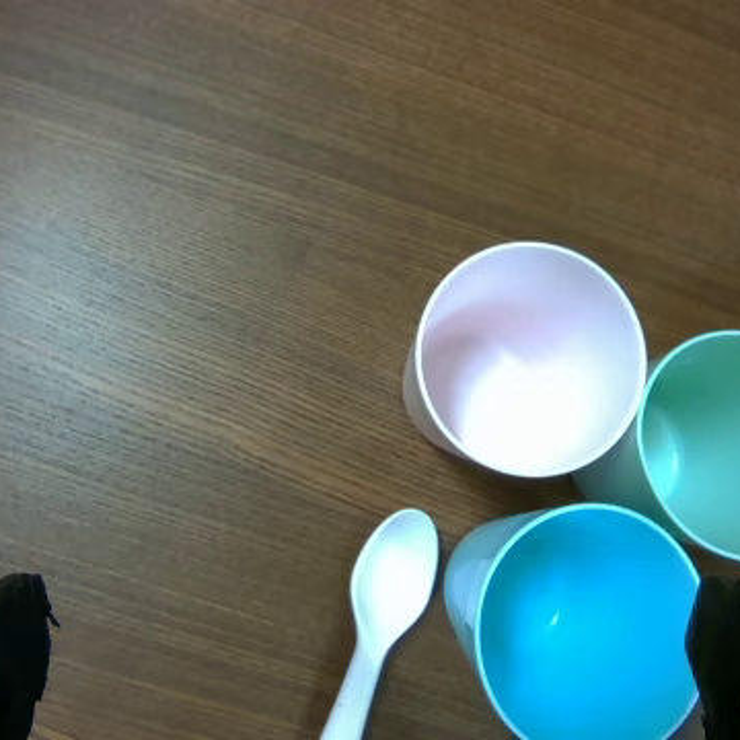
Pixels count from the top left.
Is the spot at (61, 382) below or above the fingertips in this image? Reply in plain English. In the image, the spot at (61, 382) is above the fingertips.
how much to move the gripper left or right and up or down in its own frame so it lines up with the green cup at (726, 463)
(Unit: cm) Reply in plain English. To line the gripper up with the green cup at (726, 463) in its own frame, it should move 14.3 centimeters to the right and 7.9 centimeters down.
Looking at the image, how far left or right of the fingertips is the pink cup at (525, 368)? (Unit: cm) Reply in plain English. To line the gripper up with the pink cup at (525, 368), it needs to move 6.6 centimeters to the right.
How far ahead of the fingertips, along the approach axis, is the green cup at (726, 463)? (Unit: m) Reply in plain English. In the pointing direction, the distance still to close between the jaws and the green cup at (726, 463) is 0.154 meters.
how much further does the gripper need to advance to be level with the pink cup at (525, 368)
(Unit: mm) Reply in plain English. Depth-wise, along the approach, the pink cup at (525, 368) lies in front of the fingers by 189 millimeters.
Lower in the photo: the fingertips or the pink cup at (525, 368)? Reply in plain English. The fingertips are lower in the photo.
